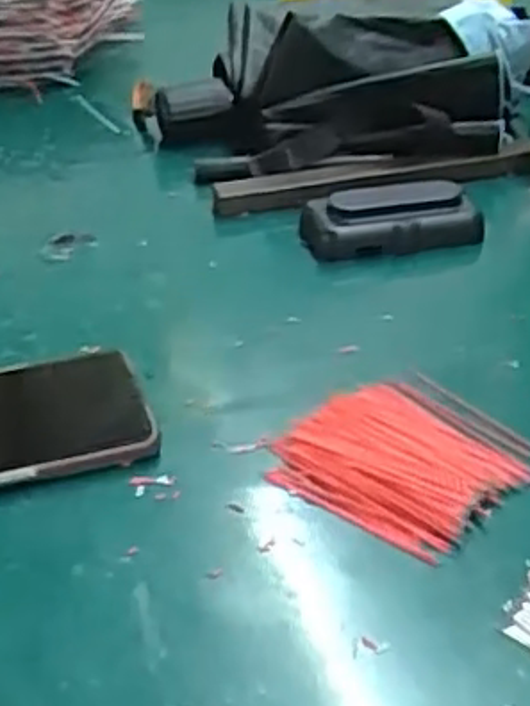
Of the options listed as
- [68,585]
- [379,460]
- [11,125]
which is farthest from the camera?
[11,125]

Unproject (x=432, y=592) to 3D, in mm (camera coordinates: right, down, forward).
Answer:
(64, 91, 381)

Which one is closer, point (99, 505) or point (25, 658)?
point (25, 658)

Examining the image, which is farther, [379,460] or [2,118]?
[2,118]

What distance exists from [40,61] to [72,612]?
529 millimetres

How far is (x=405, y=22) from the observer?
65.4 centimetres

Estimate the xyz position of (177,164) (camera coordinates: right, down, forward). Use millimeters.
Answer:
(-60, -130, 677)

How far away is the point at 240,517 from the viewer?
411 mm

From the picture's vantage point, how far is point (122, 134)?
719mm

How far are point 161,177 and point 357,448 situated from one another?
12.33 inches

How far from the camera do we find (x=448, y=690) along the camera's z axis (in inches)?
13.61

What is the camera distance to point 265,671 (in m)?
0.351

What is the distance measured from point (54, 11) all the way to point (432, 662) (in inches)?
23.26

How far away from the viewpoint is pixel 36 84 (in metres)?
0.785

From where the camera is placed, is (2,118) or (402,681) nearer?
(402,681)

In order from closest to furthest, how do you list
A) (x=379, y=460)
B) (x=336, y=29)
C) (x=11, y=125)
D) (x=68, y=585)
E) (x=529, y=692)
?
(x=529, y=692) → (x=68, y=585) → (x=379, y=460) → (x=336, y=29) → (x=11, y=125)

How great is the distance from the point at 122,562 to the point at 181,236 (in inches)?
10.20

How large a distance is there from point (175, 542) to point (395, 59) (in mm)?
386

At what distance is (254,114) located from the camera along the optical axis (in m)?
0.666

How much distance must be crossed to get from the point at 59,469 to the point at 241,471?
3.04 inches

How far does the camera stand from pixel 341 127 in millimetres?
643

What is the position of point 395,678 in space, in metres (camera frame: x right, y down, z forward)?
(0.045, 0.113, 0.351)

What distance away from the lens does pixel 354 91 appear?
2.117 feet
